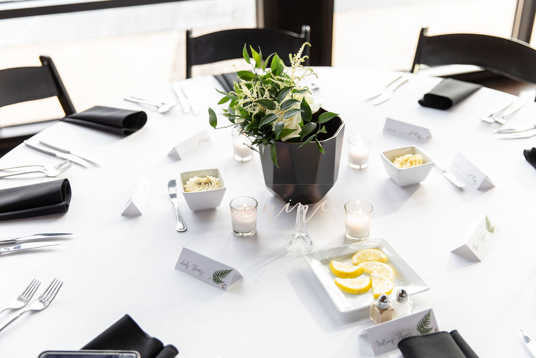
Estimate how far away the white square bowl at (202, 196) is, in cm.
116.5
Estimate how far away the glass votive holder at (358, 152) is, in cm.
134.1
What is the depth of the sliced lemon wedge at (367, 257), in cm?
98.2
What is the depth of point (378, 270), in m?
0.95
